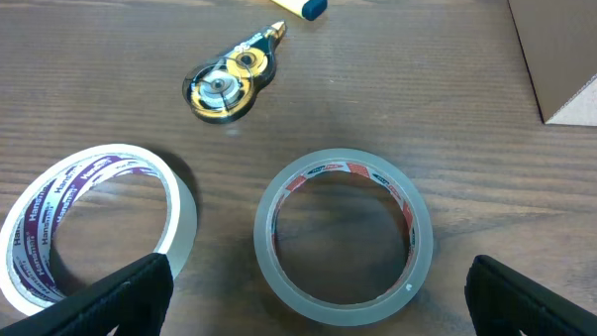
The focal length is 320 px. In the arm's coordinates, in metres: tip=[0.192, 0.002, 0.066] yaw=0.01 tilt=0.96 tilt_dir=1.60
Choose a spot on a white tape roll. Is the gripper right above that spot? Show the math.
White tape roll: at (106, 162)
Where the gripper would land: (317, 296)
Offset right in the image: about -0.123 m
Offset up in the image: about 0.071 m
Image right, in the arm's axes = (cos(yaw), sin(yaw)) = (cos(0.01), sin(0.01)) = (1.000, 0.010)
Image up, in the arm's axes = (-sin(yaw), cos(yaw)) = (-0.010, 1.000)
Move = offset right * image right + offset up * image up = -0.123 * (1.000, 0.010) + 0.071 * (-0.010, 1.000) = (-0.124, 0.070) m
Target = tip + move = (0.192, 0.002) + (-0.124, 0.070) = (0.068, 0.072) m
Length of the move = sqrt((-0.124)^2 + 0.070^2) = 0.142 m
Lined up (within 0.02 m)? 0.142 >= 0.02, so no
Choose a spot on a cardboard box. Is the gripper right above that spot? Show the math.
Cardboard box: at (569, 12)
Where the gripper would land: (317, 296)
Offset right in the image: about 0.150 m
Offset up in the image: about 0.150 m
Image right, in the arm's axes = (cos(yaw), sin(yaw)) = (cos(0.01), sin(0.01)) = (1.000, 0.010)
Image up, in the arm's axes = (-sin(yaw), cos(yaw)) = (-0.010, 1.000)
Move = offset right * image right + offset up * image up = 0.150 * (1.000, 0.010) + 0.150 * (-0.010, 1.000) = (0.148, 0.151) m
Target = tip + move = (0.192, 0.002) + (0.148, 0.151) = (0.340, 0.153) m
Length of the move = sqrt(0.148^2 + 0.151^2) = 0.211 m
Lined up (within 0.02 m)? 0.211 >= 0.02, so no
